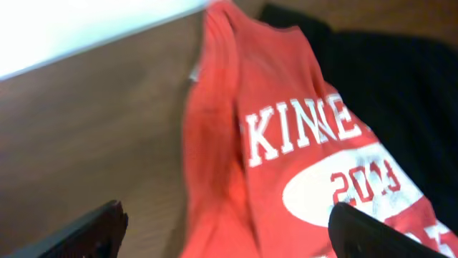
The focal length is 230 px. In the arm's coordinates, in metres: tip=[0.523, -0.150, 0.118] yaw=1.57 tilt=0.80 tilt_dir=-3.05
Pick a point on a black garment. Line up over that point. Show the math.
Black garment: pixel (391, 74)
Going straight down, the gripper lands at: (238, 216)
Gap right in the picture ≈ 0.150 m
Gap up in the picture ≈ 0.128 m
Picture right, in the arm's axes = (cos(yaw), sin(yaw)) = (cos(1.57), sin(1.57)) = (0.001, 1.000)
Picture up, in the arm's axes = (-sin(yaw), cos(yaw)) = (-1.000, 0.001)
Move = gap right * picture right + gap up * picture up = 0.150 * (0.001, 1.000) + 0.128 * (-1.000, 0.001) = (-0.128, 0.150) m
Goal = tip + move = (0.523, -0.150) + (-0.128, 0.150) = (0.395, 0.000) m
Distance to move = sqrt((-0.128)^2 + 0.150^2) = 0.197 m
Lined up already (within 0.02 m)? 0.197 >= 0.02, so no
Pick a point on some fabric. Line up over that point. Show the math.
Fabric: pixel (285, 156)
Going straight down, the gripper lands at: (238, 216)
Gap right in the picture ≈ 0.037 m
Gap up in the picture ≈ 0.043 m
Picture right, in the arm's axes = (cos(yaw), sin(yaw)) = (cos(1.57), sin(1.57)) = (0.001, 1.000)
Picture up, in the arm's axes = (-sin(yaw), cos(yaw)) = (-1.000, 0.001)
Move = gap right * picture right + gap up * picture up = 0.037 * (0.001, 1.000) + 0.043 * (-1.000, 0.001) = (-0.043, 0.037) m
Goal = tip + move = (0.523, -0.150) + (-0.043, 0.037) = (0.480, -0.113) m
Distance to move = sqrt((-0.043)^2 + 0.037^2) = 0.057 m
Lined up already (within 0.02 m)? 0.057 >= 0.02, so no
